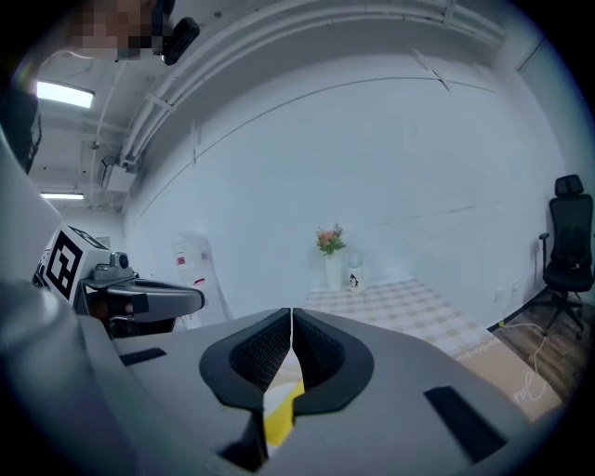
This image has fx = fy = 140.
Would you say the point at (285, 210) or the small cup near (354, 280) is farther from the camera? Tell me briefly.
The point at (285, 210).

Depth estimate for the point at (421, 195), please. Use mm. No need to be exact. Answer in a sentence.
It's roughly 617 mm from the lens.

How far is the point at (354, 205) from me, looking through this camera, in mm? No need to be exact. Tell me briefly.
About 760 mm.

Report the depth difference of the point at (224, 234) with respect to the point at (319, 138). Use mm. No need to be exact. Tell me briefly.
By about 276 mm.

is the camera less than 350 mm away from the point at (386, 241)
No

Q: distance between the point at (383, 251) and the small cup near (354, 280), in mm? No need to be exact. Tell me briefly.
Close to 246 mm.

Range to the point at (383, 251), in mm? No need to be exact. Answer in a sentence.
The point at (383, 251) sits about 715 mm away.

